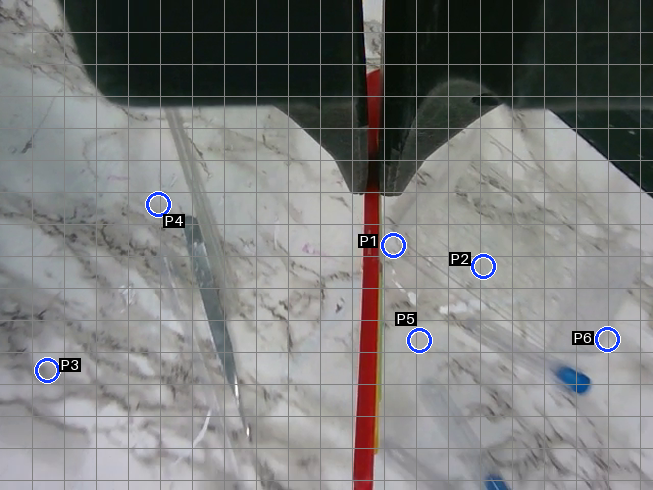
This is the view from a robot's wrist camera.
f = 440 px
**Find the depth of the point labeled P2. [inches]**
10.9 in

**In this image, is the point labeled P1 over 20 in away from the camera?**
no

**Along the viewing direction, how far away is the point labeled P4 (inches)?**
10.1 in

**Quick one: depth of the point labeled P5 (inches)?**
10.3 in

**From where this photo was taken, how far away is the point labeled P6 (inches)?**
11.0 in

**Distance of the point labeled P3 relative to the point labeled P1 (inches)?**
7.7 in

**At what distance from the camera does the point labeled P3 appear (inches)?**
9.1 in

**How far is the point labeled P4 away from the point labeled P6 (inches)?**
11.6 in

